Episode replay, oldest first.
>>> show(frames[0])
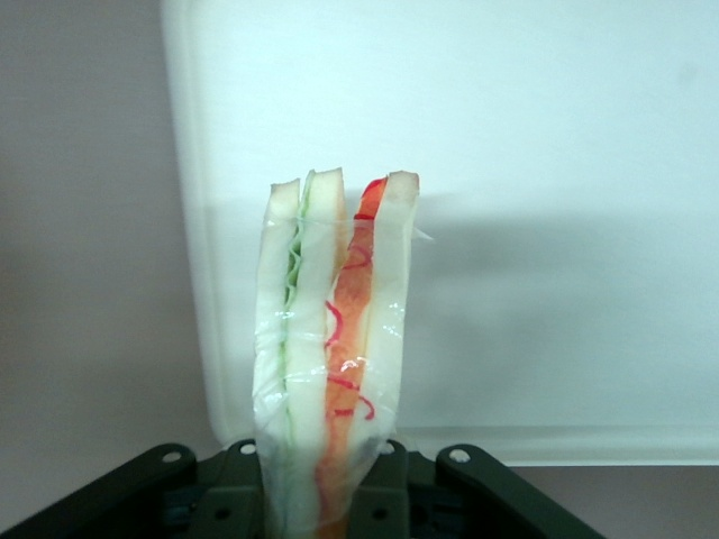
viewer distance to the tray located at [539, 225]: 22.4 cm
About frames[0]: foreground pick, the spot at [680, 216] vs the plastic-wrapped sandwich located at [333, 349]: the plastic-wrapped sandwich located at [333, 349]
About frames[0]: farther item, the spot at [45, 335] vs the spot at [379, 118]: the spot at [45, 335]
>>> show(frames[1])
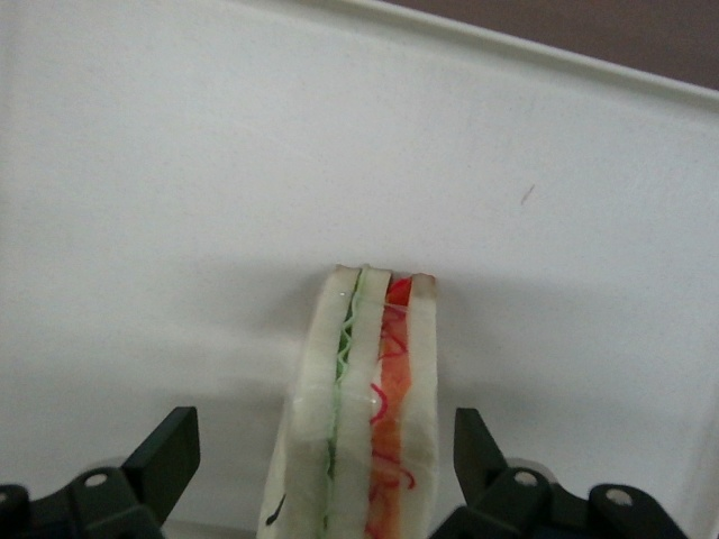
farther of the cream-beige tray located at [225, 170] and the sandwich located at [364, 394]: the cream-beige tray
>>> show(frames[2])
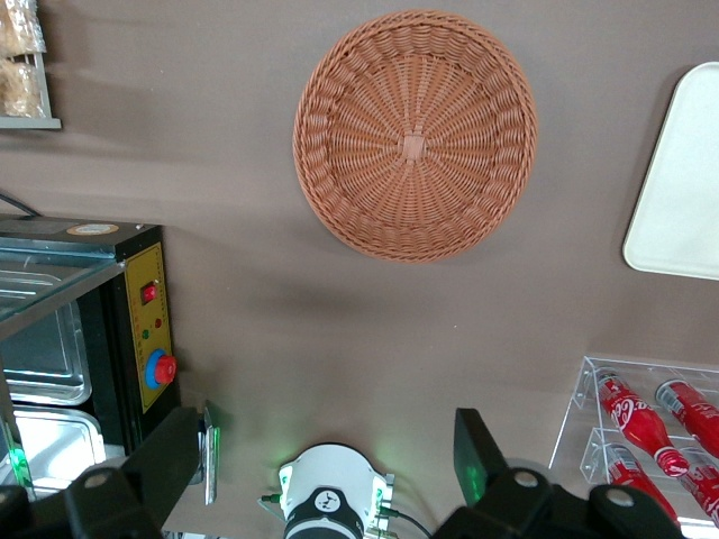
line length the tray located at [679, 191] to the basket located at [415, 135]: 35.8 cm
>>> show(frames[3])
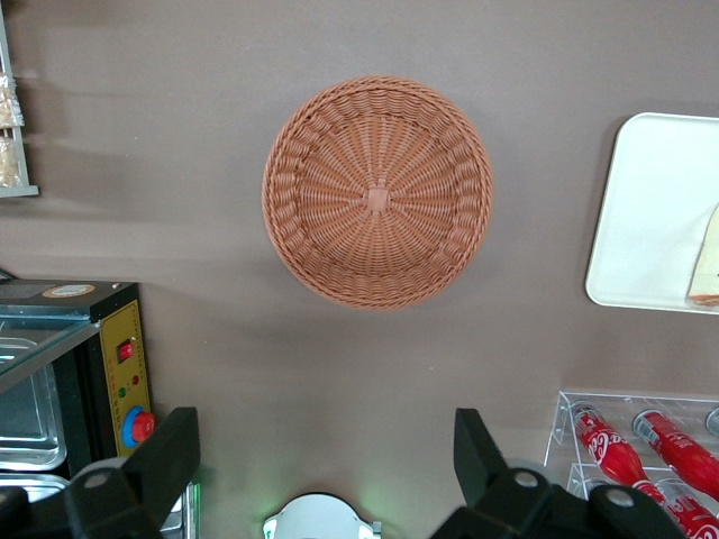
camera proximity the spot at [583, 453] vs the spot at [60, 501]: the spot at [60, 501]
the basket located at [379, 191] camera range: 59.4 cm
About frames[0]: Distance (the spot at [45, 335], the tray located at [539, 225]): 27.9 cm
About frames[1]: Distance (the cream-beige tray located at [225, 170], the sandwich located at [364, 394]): 11.5 cm
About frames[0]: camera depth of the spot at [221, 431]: 25.9 cm
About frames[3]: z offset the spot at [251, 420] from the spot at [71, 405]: 14.8 cm
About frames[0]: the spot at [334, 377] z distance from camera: 10.8 cm
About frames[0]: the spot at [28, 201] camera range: 22.8 cm
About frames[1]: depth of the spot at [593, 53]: 18.4 cm
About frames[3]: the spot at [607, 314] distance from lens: 64.2 cm
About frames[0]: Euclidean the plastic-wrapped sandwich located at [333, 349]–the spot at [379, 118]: 14.1 cm
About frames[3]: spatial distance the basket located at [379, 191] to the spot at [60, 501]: 52.7 cm
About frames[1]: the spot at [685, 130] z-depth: 19.1 cm
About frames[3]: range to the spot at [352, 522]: 70.8 cm
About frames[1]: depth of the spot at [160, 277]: 18.8 cm
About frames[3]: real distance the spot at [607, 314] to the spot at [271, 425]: 54.6 cm
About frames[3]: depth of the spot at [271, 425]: 70.4 cm
